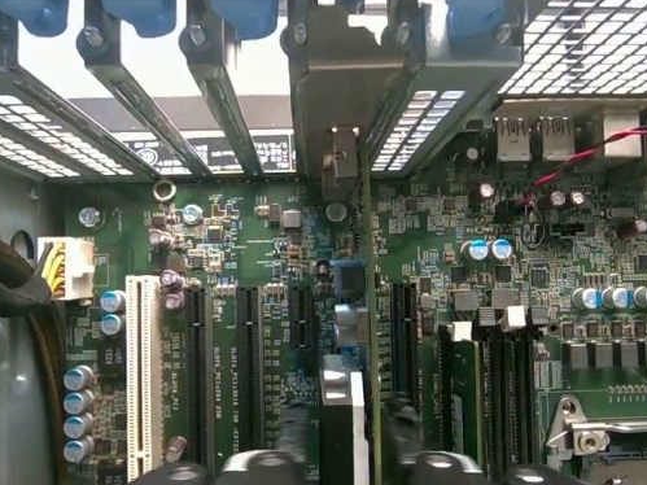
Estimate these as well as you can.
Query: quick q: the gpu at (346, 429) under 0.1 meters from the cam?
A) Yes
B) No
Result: B
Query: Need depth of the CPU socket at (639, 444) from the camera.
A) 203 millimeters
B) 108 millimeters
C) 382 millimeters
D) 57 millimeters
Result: A
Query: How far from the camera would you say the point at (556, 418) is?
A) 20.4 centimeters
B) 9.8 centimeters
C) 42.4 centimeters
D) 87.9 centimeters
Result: A
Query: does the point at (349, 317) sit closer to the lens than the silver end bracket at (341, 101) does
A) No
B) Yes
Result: A
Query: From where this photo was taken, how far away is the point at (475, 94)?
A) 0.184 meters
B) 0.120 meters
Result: B
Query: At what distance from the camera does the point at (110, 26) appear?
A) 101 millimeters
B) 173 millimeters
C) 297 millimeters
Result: A
